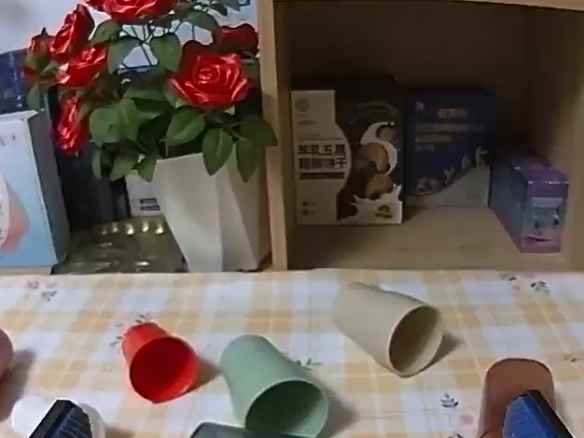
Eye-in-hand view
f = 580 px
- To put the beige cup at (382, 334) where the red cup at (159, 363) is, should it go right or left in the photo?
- left
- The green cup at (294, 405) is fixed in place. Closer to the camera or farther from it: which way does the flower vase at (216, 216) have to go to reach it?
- closer
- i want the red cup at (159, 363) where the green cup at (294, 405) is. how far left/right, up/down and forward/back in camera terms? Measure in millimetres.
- 123 millimetres right, 26 millimetres down, 42 millimetres back
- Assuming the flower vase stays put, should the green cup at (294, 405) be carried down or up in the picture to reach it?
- up
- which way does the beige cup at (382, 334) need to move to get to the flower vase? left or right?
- left
